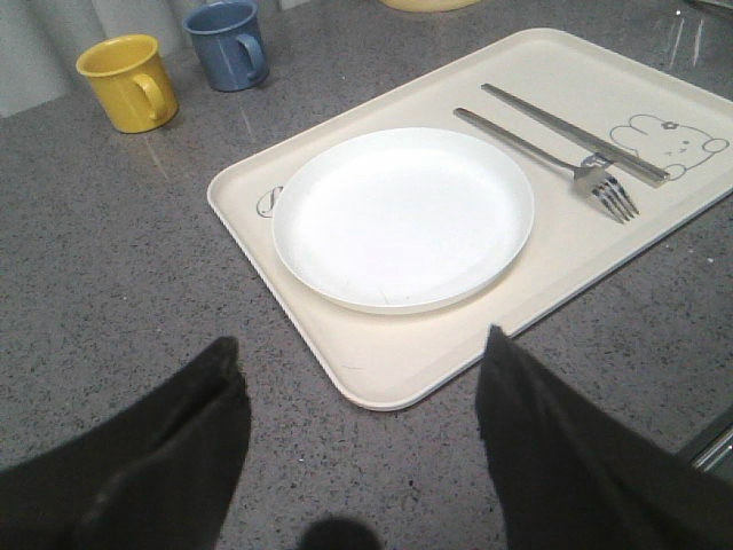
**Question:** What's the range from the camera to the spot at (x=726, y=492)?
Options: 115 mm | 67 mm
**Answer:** 67 mm

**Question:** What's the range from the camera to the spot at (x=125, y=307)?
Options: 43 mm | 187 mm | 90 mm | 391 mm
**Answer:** 391 mm

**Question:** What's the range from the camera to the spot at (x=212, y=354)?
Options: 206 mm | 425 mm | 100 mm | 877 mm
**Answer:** 100 mm

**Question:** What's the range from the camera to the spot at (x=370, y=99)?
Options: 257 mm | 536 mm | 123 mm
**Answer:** 536 mm

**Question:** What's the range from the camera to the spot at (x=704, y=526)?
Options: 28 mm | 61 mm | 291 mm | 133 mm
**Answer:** 61 mm

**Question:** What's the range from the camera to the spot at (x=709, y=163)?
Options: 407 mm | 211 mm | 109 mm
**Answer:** 407 mm

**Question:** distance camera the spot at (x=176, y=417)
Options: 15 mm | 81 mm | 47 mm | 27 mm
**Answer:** 81 mm

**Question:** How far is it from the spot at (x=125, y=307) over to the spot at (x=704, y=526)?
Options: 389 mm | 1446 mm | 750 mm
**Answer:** 389 mm

